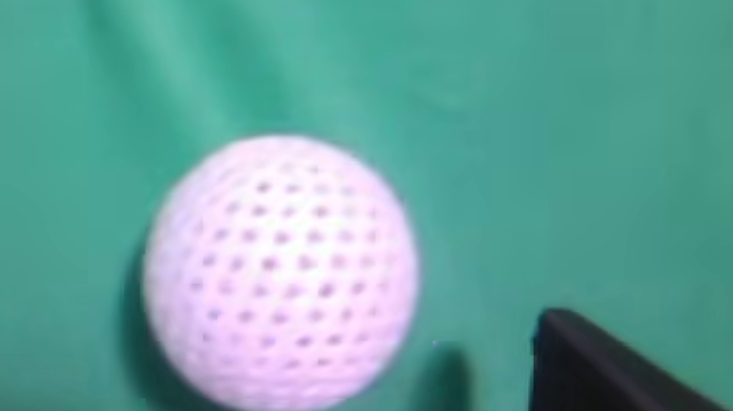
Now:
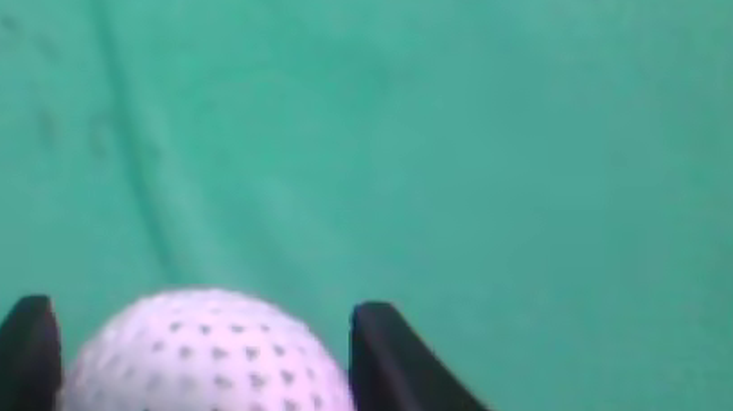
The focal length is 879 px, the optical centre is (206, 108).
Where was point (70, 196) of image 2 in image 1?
out of view
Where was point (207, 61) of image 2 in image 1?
out of view
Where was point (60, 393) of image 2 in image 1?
on the gripper
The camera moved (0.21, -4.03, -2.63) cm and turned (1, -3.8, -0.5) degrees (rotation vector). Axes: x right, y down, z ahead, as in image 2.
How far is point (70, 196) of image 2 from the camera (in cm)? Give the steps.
In image 1: out of view, so can't triangulate
Depth by eye ≈ 17.1 cm
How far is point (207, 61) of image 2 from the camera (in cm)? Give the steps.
In image 1: out of view, so can't triangulate
Depth by eye ≈ 16.3 cm
